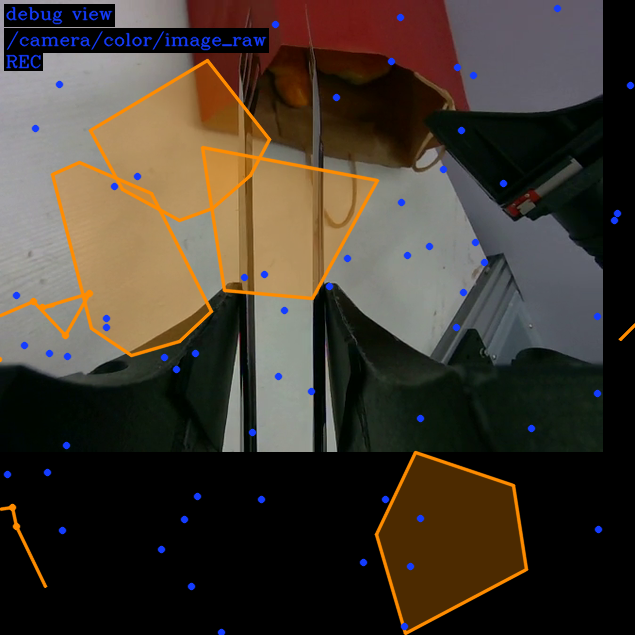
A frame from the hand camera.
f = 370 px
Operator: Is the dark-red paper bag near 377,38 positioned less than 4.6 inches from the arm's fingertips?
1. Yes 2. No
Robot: 2.
